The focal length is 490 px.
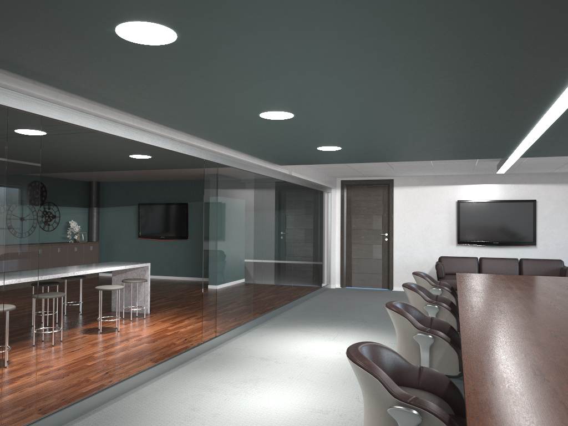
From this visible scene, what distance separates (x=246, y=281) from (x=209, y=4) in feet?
14.1

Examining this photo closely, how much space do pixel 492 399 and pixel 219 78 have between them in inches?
78.0

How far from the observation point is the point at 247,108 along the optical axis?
3325mm

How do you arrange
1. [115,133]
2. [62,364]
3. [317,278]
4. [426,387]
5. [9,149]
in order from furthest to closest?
[317,278]
[62,364]
[115,133]
[9,149]
[426,387]

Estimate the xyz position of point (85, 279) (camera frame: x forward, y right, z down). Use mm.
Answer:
(10801, -4366, 1468)

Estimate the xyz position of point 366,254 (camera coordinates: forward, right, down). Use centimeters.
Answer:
(968, 163, 81)

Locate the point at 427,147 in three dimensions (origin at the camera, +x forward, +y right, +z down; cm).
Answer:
(491, 143, -66)

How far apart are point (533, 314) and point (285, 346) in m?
2.63

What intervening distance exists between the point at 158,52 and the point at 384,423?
183cm

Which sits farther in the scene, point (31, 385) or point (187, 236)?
point (187, 236)

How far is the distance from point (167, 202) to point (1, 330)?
8601 mm

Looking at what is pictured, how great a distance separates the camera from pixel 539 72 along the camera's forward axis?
249 cm

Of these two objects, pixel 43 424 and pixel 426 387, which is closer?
pixel 426 387

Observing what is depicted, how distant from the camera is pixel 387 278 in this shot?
375 inches

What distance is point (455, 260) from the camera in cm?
836

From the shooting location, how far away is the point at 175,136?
4133 millimetres

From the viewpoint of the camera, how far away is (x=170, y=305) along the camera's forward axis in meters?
7.52

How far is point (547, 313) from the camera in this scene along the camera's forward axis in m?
3.10

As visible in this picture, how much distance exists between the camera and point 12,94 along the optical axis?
2.69 metres

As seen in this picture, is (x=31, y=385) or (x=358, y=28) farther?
(x=31, y=385)

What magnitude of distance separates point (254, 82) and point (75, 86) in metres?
1.04

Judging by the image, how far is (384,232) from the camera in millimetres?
9585

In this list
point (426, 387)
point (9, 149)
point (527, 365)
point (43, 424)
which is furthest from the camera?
point (43, 424)
